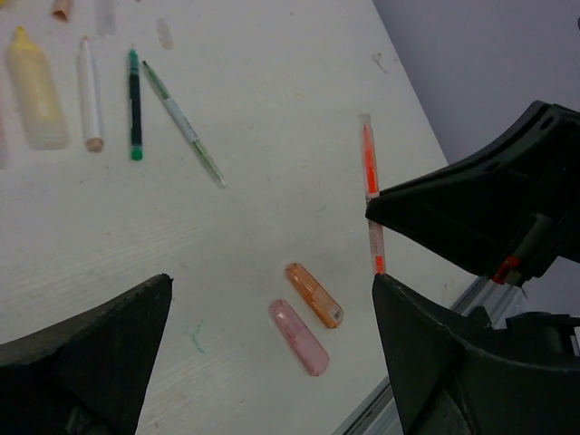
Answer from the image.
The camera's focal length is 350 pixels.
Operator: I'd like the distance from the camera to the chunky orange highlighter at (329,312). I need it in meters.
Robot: 0.379 m from the camera.
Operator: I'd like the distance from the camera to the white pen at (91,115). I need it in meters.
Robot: 0.292 m from the camera.
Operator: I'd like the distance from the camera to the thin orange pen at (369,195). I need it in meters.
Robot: 0.243 m from the camera.
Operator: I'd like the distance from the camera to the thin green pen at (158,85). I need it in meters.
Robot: 0.345 m from the camera.
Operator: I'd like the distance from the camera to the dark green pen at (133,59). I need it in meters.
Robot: 0.335 m from the camera.
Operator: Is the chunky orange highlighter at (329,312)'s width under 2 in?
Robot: yes
